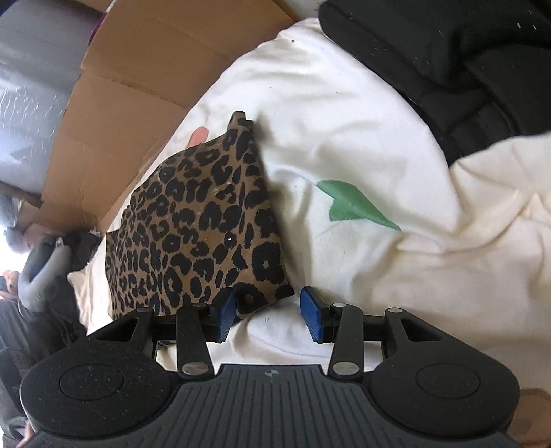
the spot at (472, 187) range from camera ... 0.10 m
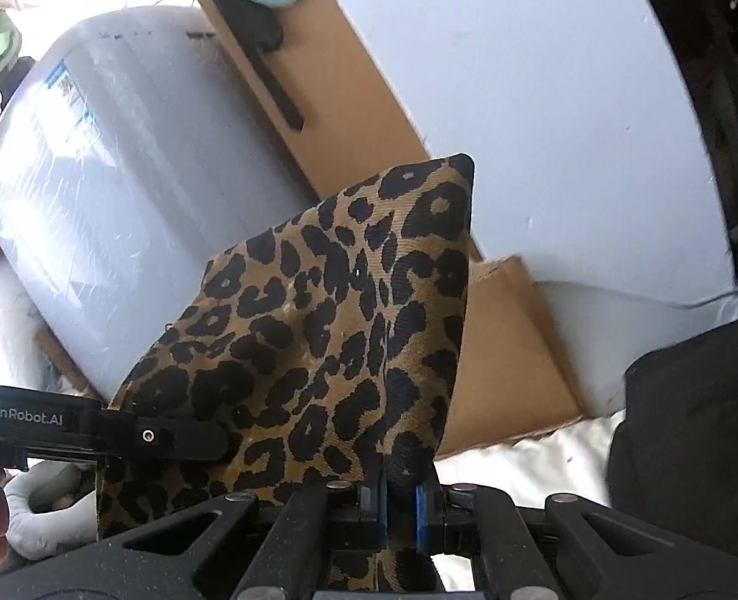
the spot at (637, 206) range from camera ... 0.36 m
